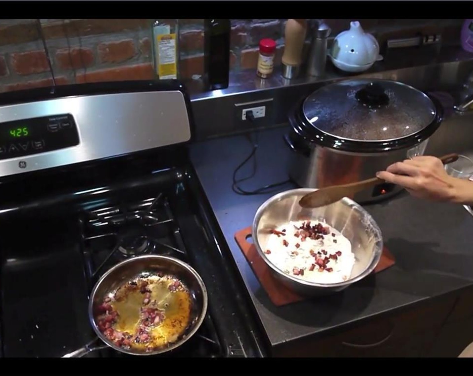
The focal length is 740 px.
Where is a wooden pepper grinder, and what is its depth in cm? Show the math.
Position in the image: (293, 47)
Endpoints: (289, 79), (297, 19)
Span in the image = sqrt((297 - 289)**2 + (79 - 19)**2) = 61 px
Actual span ~ 14.9 cm
Distance = focal length * actual span / span in the image = 740 * 14.9 / 61 = 180.8 cm
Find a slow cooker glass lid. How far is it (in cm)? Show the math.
Position in the image: (369, 110)
Endpoints: (302, 109), (436, 111)
Span in the image = sqrt((436 - 302)**2 + (111 - 109)**2) = 134 px
Actual span ~ 29.4 cm
Distance = focal length * actual span / span in the image = 740 * 29.4 / 134 = 162.4 cm
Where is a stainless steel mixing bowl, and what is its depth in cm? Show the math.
Position in the image: (333, 217)
Endpoints: (254, 219), (382, 250)
Span in the image = sqrt((382 - 254)**2 + (250 - 219)**2) = 132 px
Actual span ~ 28.1 cm
Distance = focal length * actual span / span in the image = 740 * 28.1 / 132 = 157.5 cm
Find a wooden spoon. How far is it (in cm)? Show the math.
Position in the image: (348, 189)
Endpoints: (299, 203), (458, 156)
Span in the image = sqrt((458 - 299)**2 + (203 - 156)**2) = 166 px
Actual span ~ 34.6 cm
Distance = focal length * actual span / span in the image = 740 * 34.6 / 166 = 154.2 cm
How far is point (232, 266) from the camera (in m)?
1.575
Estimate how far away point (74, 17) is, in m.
1.655
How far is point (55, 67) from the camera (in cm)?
172.2
